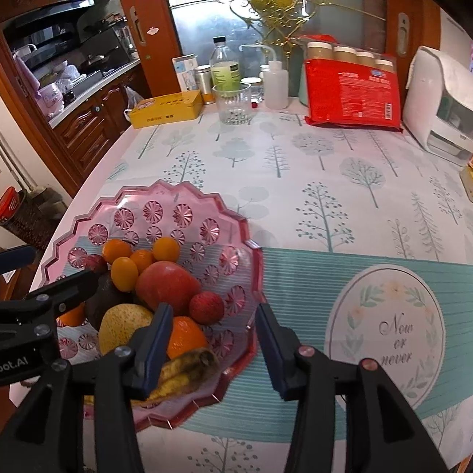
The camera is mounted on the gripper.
- Direction in the image for moving the tray at (251, 255) to the red package? Answer up or down.
= up
- The red package is fixed in place; which horizontal direction should the yellow box at (166, 110) be shifted to reach it?
= right
- From the camera's view, compared with the yellow box at (166, 110), is the tray at (251, 255) right or left?
= right
- In the wrist camera's frame, what's the left/right, up/down and forward/back translation from the banana at (182, 374) to the tray at (251, 255)? Report lengths in meters. Use signs: + is right and down and forward.
= 0.05, -0.08, 0.06
- The small red fruit at (206, 307) wider than 0.07 meters? Yes or no?
= No
